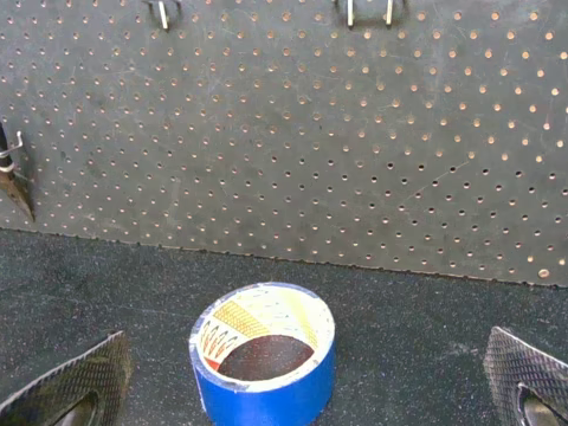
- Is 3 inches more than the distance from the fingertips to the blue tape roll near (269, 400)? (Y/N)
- N.
